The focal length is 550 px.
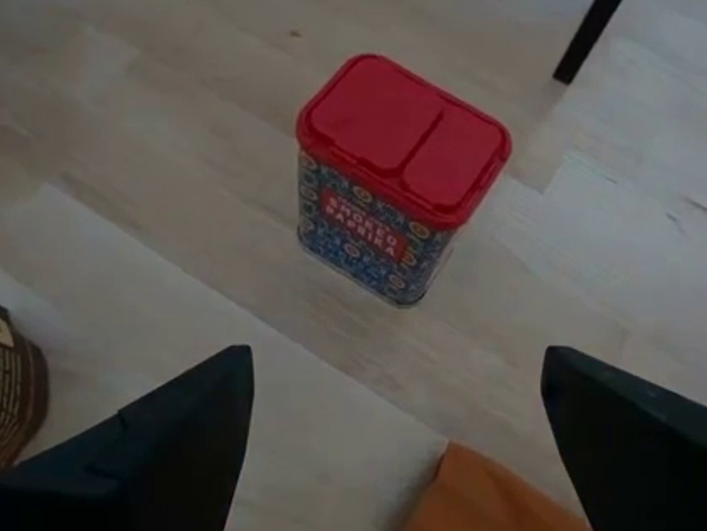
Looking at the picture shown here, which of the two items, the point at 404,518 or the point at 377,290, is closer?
the point at 404,518

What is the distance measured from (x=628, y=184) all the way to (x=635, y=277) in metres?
0.05

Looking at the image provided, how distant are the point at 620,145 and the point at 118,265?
0.26 meters

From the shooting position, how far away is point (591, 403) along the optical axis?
0.289ft

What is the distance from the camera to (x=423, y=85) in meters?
0.19

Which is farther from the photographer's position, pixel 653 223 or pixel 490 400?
pixel 653 223

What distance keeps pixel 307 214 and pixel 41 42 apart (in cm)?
18.4

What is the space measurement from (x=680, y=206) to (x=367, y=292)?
17.2 centimetres

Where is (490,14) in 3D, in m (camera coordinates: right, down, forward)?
(0.082, -0.149, 0.328)

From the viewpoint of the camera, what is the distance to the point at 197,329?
0.767 feet

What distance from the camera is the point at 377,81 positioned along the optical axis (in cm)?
19.3

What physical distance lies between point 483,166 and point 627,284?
4.85 inches

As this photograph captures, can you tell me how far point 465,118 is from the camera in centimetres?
19.1

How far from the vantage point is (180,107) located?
0.915ft

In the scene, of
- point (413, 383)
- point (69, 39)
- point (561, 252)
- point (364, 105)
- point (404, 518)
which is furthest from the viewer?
point (69, 39)

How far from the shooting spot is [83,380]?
22.1 centimetres

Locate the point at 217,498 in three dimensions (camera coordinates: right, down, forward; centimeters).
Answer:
(-2.1, 3.6, 8.4)

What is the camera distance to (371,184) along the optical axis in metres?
0.18

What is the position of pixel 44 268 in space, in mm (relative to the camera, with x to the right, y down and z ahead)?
(-135, 1, 238)

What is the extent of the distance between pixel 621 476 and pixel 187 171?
23.2 centimetres

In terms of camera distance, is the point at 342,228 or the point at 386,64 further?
the point at 342,228

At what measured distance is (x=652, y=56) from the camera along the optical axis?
32.6cm

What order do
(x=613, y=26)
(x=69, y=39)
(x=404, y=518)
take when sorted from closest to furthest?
(x=404, y=518)
(x=69, y=39)
(x=613, y=26)
